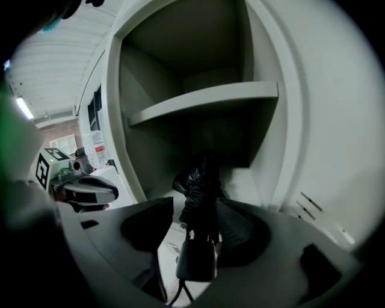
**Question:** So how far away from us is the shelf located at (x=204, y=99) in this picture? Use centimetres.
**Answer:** Close to 11.4 centimetres.

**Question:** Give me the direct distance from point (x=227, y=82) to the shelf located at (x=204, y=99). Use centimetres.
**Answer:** ~39.1 centimetres

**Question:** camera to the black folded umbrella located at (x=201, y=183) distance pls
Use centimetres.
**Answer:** It's about 14.5 centimetres away.

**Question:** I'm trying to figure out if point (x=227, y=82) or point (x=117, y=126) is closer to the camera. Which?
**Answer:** Point (x=117, y=126) is closer to the camera.

